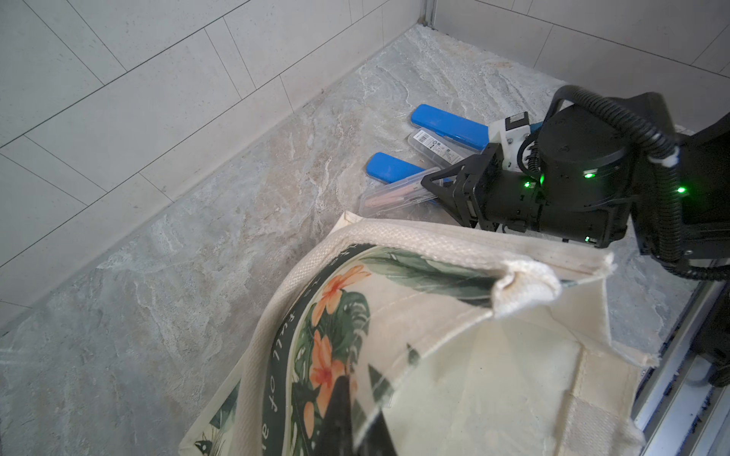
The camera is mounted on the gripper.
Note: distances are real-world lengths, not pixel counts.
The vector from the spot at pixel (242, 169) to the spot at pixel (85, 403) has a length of 42 cm.
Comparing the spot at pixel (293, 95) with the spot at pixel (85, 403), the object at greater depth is the spot at pixel (293, 95).
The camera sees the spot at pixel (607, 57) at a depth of 51 cm.
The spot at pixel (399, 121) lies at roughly 53 cm from the camera.
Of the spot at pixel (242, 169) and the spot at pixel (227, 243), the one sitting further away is the spot at pixel (242, 169).
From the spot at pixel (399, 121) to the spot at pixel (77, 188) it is 58 cm.
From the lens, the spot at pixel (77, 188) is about 42 cm away.
